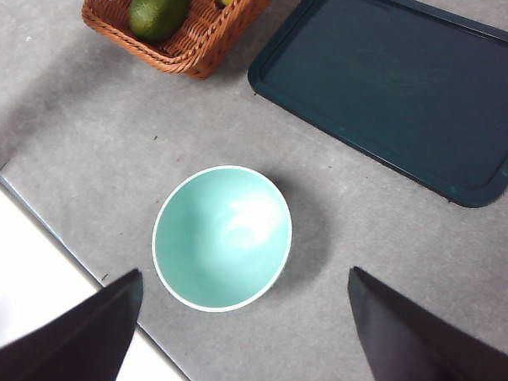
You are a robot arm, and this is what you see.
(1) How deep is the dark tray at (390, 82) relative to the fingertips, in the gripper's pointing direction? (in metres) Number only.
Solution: 0.277
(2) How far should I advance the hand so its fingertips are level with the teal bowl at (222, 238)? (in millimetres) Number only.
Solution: 217
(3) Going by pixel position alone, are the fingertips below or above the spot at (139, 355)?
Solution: above
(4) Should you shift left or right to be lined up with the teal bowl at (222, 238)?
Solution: left
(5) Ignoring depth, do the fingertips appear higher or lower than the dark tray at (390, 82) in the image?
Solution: lower
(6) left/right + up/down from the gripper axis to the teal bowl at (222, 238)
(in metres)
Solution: left: 0.022; down: 0.102
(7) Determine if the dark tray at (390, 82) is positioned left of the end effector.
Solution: no
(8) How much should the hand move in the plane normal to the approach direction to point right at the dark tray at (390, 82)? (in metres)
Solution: right: 0.140; up: 0.035
